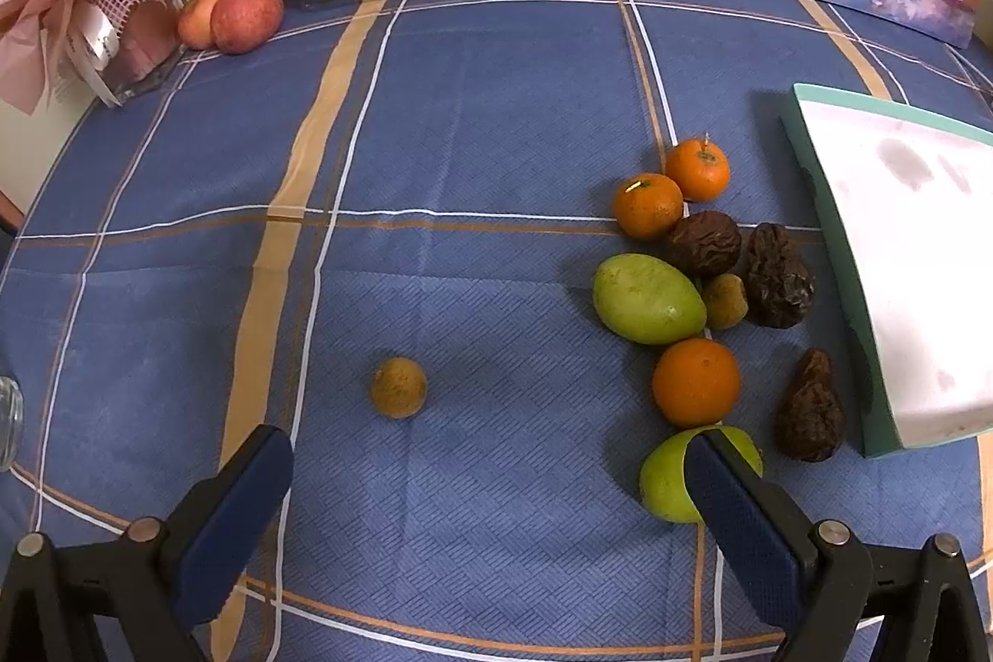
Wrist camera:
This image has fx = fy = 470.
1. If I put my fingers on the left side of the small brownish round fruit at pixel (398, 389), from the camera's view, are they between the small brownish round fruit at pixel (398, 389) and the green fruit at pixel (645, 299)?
no
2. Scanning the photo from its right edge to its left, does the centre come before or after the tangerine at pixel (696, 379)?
after
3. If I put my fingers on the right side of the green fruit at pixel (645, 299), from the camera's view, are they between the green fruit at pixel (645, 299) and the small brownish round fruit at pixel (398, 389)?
no
